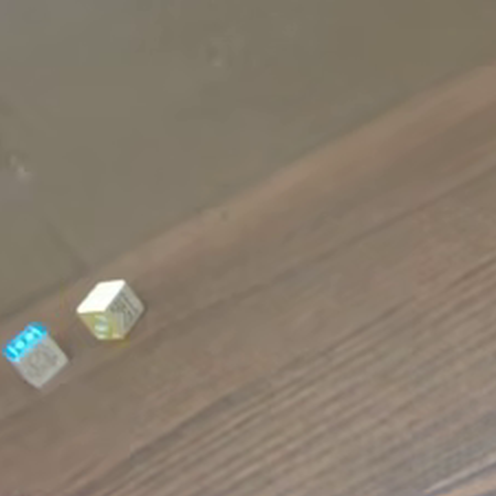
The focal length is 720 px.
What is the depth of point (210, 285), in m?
0.525
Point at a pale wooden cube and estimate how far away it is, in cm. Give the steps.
Pixel: (111, 309)
Edge pixels: (90, 331), (131, 290)
Span in pixels = sqrt((131 - 90)^2 + (331 - 290)^2) = 58 px
Actual span: about 4.1 cm
Depth = focal length * actual span / span in pixels = 720 * 4.1 / 58 = 50.9 cm
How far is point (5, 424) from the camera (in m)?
0.498
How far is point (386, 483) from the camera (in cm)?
30.6
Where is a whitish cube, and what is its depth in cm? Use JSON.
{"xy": [34, 353], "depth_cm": 51.0}
